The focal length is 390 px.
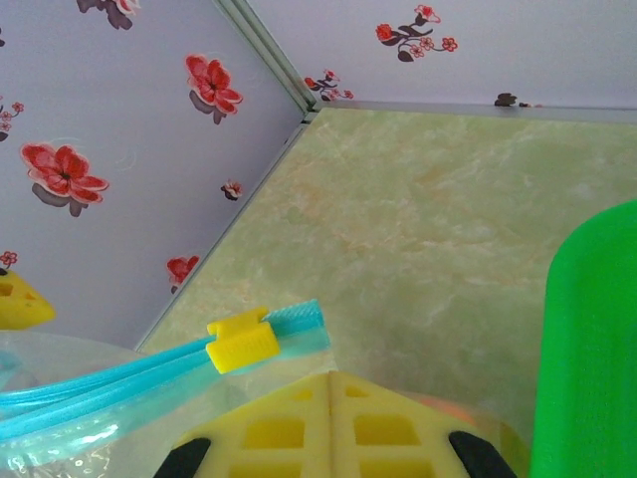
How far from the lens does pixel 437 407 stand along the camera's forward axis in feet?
1.071

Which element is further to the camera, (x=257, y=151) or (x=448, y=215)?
(x=257, y=151)

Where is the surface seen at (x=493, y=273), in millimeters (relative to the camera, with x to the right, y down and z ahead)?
(164, 32, 369)

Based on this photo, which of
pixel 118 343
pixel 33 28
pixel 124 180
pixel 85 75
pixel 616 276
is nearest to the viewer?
pixel 616 276

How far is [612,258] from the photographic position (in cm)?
25.6

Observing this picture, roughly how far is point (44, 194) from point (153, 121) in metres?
0.194

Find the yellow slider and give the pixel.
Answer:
(243, 341)

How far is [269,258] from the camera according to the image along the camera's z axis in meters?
0.561

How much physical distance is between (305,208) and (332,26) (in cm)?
27.0

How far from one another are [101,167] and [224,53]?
11.09 inches

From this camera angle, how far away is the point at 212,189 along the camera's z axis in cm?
72.4

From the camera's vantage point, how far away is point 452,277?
39.0 cm

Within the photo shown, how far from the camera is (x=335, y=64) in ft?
2.095

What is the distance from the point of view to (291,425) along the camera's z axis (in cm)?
7.1

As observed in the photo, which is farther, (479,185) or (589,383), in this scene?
(479,185)

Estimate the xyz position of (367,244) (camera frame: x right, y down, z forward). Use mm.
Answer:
(57, 6, 475)

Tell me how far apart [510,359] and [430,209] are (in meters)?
0.190

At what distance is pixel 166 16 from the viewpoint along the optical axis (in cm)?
59.6
